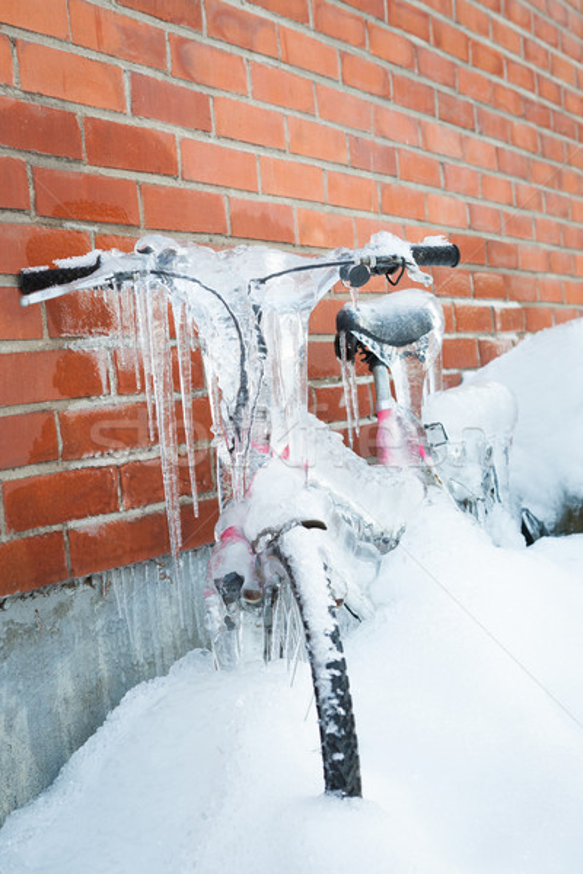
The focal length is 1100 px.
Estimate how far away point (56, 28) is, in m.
1.644
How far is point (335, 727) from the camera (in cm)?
123.0
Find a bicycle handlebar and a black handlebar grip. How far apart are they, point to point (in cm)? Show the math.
Bicycle handlebar: pixel (146, 261), depth ≈ 143.8 cm
Black handlebar grip: pixel (54, 276), depth ≈ 151.4 cm
Gap across the image ≈ 13.6 cm
Depth gap = 151.4 - 143.8 = 7.6 cm
Distance = √(gap across the image² + depth gap²) = √(13.6² + 7.6²) = 15.6 cm
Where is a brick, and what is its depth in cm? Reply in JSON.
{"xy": [70, 77], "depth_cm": 166.3}
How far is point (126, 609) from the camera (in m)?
1.729
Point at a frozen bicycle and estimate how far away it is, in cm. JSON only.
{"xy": [276, 436], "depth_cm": 149.9}
